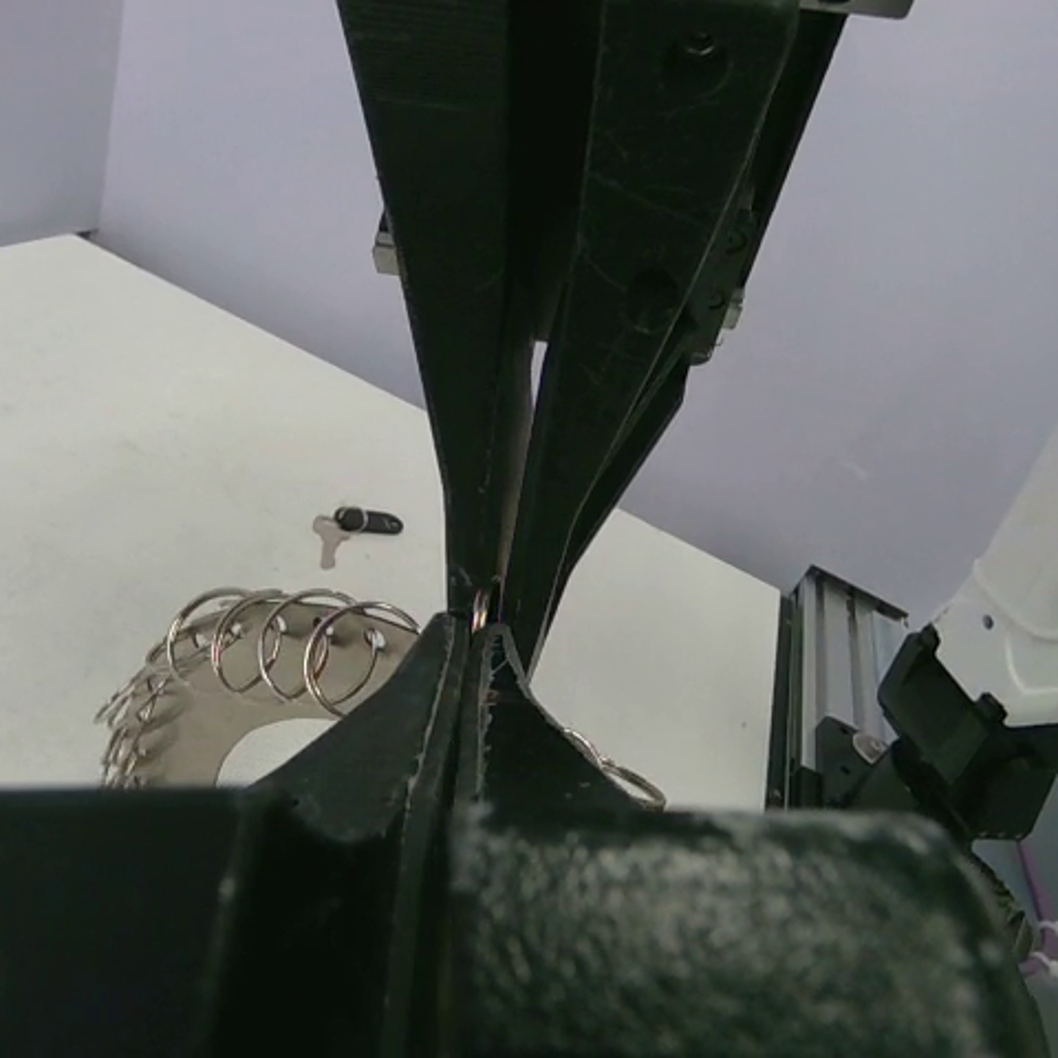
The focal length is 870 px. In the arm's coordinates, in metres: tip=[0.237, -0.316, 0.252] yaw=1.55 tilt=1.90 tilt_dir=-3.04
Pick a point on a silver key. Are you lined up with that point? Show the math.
Silver key: pixel (325, 527)
Where the gripper would land if lowered vertically: (471, 638)
Offset right in the picture ~ -0.042 m
Offset up in the picture ~ 0.364 m
Picture right, in the arm's axes = (cos(yaw), sin(yaw)) = (cos(1.55), sin(1.55)) = (0.021, 1.000)
Picture up, in the arm's axes = (-sin(yaw), cos(yaw)) = (-1.000, 0.021)
Move = offset right * picture right + offset up * picture up = -0.042 * (0.021, 1.000) + 0.364 * (-1.000, 0.021) = (-0.365, -0.034) m
Target = tip + move = (0.237, -0.316) + (-0.365, -0.034) = (-0.128, -0.350) m
Distance to move = sqrt((-0.365)**2 + (-0.034)**2) = 0.367 m
Lined up (within 0.02 m)? 0.367 >= 0.02, so no
